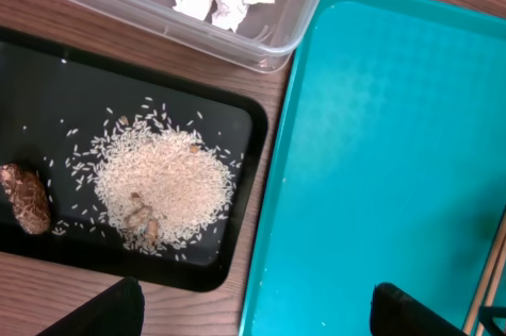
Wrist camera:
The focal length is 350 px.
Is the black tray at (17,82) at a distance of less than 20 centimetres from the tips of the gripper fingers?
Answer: No
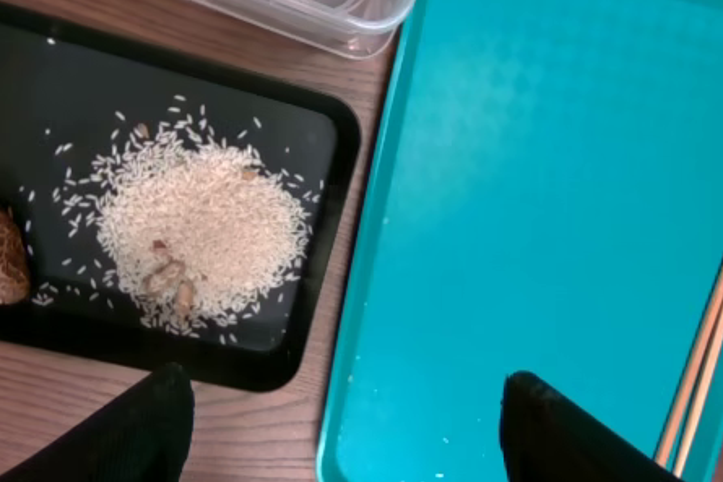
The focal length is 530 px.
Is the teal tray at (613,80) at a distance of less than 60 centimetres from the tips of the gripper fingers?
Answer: Yes
